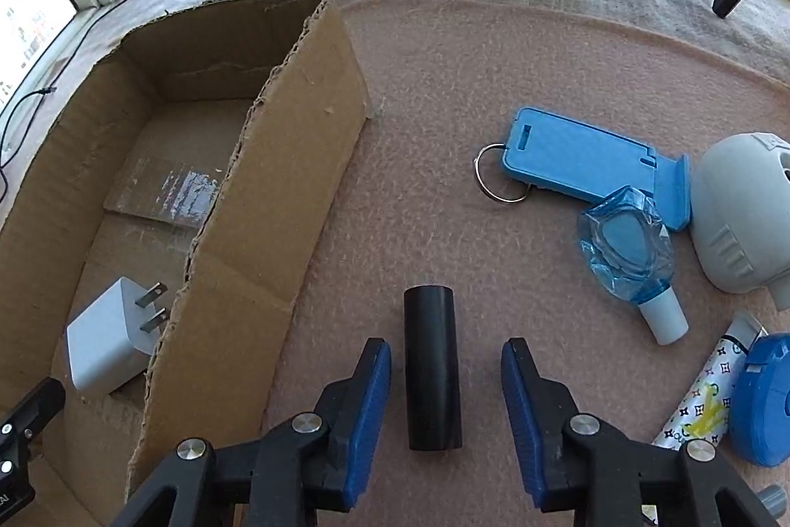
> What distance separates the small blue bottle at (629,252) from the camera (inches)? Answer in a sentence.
From the viewpoint of this photo, the small blue bottle at (629,252) is 4.7 in away.
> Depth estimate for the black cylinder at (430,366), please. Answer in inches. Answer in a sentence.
The camera is separated from the black cylinder at (430,366) by 4.4 in.
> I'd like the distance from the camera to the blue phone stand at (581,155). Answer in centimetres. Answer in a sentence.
Looking through the camera, the blue phone stand at (581,155) is about 14.4 cm away.
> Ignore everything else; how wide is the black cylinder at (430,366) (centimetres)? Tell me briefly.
The black cylinder at (430,366) has a width of 1.6 cm.
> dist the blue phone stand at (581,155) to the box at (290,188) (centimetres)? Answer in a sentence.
The segment joining the blue phone stand at (581,155) and the box at (290,188) has a length of 10.7 cm.
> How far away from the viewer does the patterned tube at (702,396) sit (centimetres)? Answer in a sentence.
The distance from the camera to the patterned tube at (702,396) is 10.3 cm.
